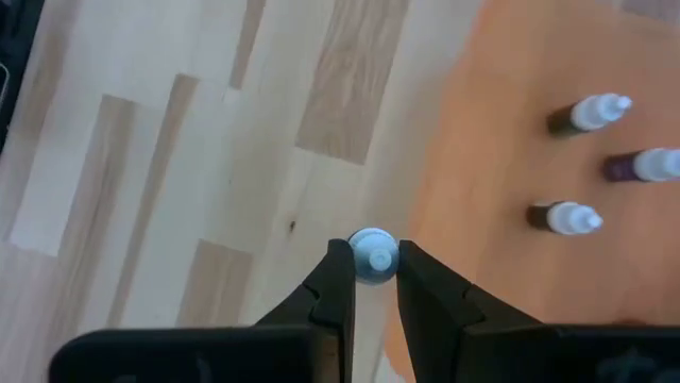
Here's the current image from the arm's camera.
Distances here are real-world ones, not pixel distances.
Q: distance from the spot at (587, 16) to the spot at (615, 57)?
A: 3.2 cm
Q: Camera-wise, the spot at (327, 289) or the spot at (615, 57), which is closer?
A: the spot at (327, 289)
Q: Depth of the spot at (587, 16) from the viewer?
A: 22.1 cm
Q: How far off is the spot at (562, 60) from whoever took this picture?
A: 22.0 cm
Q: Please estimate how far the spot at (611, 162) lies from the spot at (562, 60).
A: 7.2 cm
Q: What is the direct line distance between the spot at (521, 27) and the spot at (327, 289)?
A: 23.0 cm
